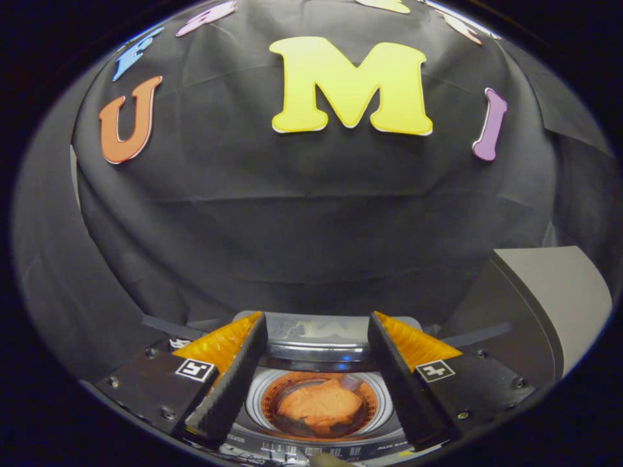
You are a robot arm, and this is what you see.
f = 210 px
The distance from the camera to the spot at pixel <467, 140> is 38.6 cm.
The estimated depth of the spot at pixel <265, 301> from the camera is 69.8 cm.
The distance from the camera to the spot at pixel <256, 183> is 46.2 cm.
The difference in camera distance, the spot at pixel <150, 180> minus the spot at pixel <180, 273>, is -19.0 cm.
